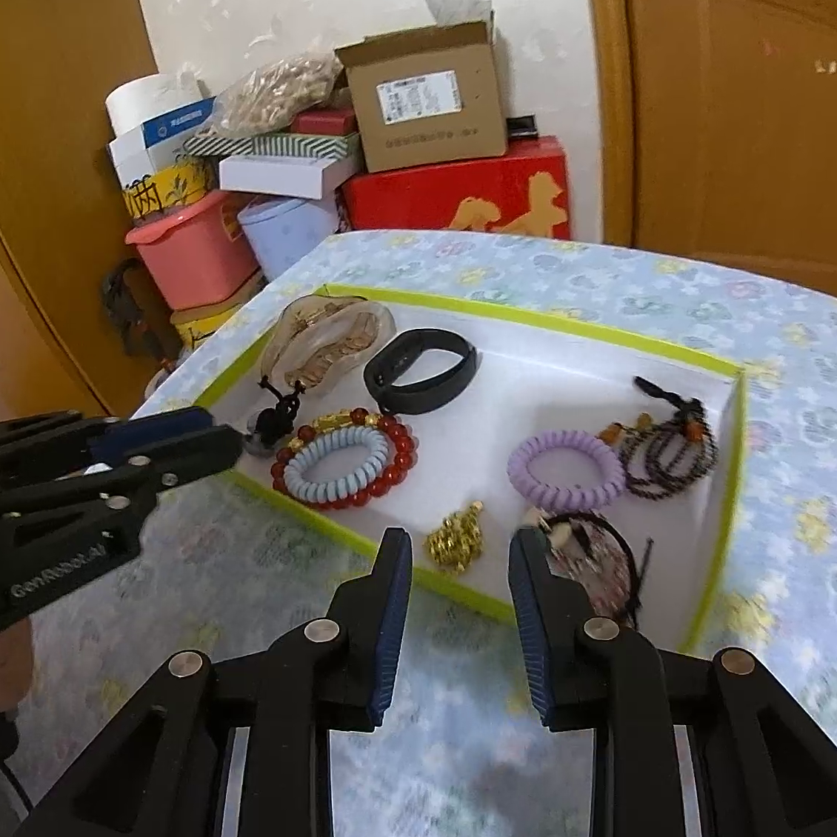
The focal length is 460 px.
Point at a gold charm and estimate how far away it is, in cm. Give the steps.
Pixel: (453, 545)
Edges: (436, 563), (478, 521)
Apparent span = sqrt((478 - 436)^2 + (563 - 521)^2) = 59 px
True span ≈ 2.5 cm
Distance from the camera = focal length * true span / apparent span = 460 * 2.5 / 59 = 19.5 cm
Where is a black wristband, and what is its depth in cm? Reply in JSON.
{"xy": [429, 395], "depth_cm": 24.0}
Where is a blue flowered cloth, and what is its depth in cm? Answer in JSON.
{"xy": [478, 806], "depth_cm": 11.8}
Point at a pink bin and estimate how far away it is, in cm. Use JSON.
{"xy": [198, 258], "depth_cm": 71.3}
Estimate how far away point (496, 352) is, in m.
0.269
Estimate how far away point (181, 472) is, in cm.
14.4
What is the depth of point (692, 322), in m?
0.270
